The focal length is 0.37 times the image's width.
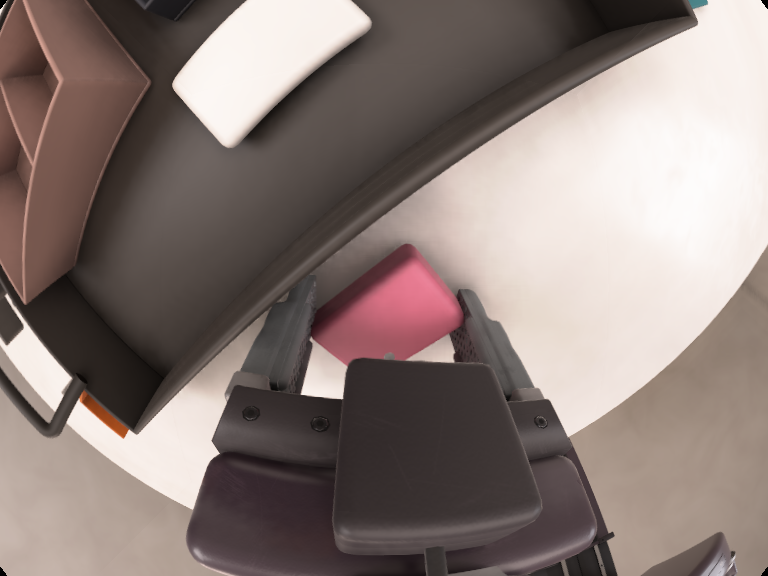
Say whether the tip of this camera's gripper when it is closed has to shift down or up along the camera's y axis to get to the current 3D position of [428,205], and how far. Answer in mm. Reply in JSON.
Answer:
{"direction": "up", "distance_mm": 48}

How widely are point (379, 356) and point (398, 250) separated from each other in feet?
0.182

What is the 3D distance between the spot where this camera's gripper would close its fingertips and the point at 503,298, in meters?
0.070

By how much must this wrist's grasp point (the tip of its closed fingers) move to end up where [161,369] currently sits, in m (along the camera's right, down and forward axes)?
(-0.187, 0.060, 0.024)

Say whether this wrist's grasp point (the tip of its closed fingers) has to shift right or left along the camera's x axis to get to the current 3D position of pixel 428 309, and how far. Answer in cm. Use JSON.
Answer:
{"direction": "right", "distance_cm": 2.0}

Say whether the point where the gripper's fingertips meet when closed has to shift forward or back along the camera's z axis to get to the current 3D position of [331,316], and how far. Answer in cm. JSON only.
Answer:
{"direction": "back", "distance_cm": 2.3}

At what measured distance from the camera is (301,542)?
1.43 inches

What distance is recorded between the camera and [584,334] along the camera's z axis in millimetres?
177

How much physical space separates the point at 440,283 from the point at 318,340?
0.066 meters

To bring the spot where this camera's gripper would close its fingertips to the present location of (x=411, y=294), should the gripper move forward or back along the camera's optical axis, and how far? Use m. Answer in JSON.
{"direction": "back", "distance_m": 0.031}

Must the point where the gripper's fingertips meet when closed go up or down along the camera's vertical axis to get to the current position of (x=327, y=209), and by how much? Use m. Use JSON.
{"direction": "up", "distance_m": 0.044}

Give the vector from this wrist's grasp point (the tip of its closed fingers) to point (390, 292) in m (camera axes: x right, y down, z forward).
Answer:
(0.002, -0.006, -0.032)

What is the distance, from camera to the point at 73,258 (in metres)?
0.121

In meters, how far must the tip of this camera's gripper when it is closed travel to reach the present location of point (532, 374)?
0.134

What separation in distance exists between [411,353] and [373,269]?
4.8 centimetres

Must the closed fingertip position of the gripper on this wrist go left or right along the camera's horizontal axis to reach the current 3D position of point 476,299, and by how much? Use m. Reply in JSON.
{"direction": "right", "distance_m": 0.047}

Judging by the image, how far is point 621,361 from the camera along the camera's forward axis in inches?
7.84

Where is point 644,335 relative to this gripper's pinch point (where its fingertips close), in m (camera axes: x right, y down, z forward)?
(0.241, 0.036, 0.027)

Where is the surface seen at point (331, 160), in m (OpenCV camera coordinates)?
(-0.023, -0.056, 0.115)

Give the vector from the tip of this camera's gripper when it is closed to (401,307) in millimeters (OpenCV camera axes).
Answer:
(7, 0, -28)
